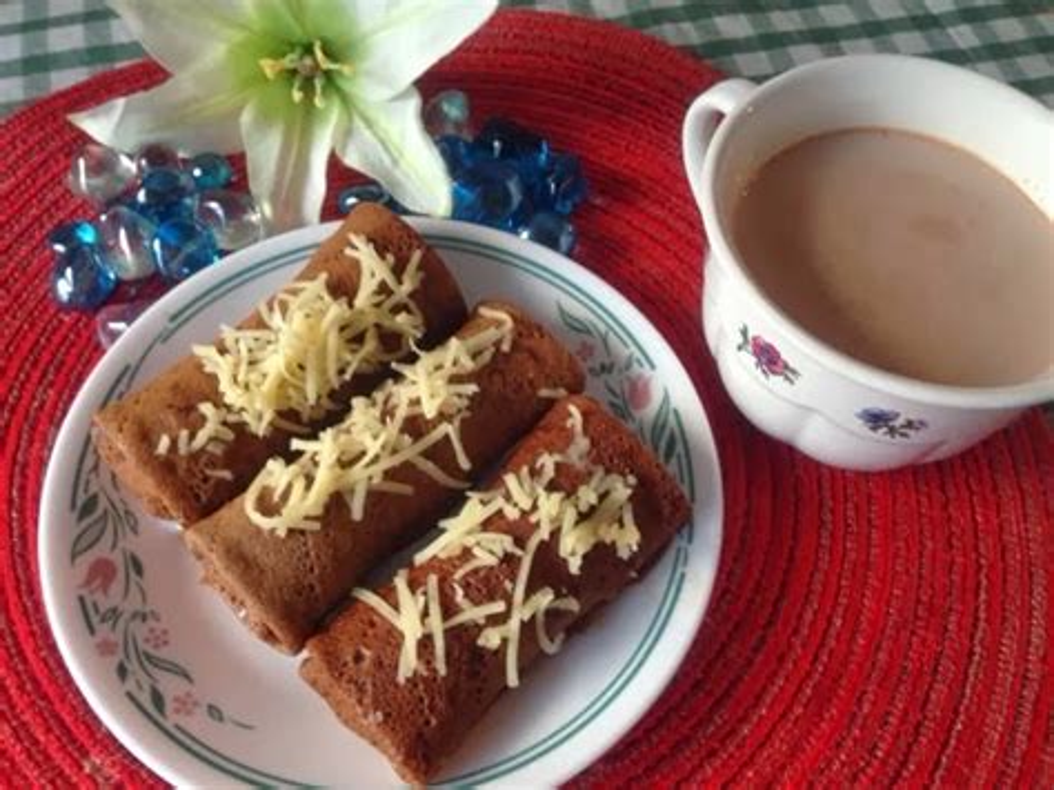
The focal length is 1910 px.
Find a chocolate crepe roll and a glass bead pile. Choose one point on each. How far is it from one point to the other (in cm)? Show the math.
Chocolate crepe roll: pixel (394, 499), depth ≈ 49.2 cm
Glass bead pile: pixel (496, 176), depth ≈ 55.5 cm
Gap across the image ≈ 9.4 cm
Depth gap = 55.5 - 49.2 = 6.3 cm
Total distance = sqrt(gap across the image^2 + depth gap^2) = sqrt(9.4^2 + 6.3^2) = 11.3 cm
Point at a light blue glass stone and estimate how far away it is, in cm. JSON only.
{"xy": [127, 243], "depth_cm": 53.8}
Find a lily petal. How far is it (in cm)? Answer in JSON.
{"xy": [172, 114], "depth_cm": 52.2}
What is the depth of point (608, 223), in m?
0.568
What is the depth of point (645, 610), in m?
0.486
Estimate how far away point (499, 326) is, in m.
0.514
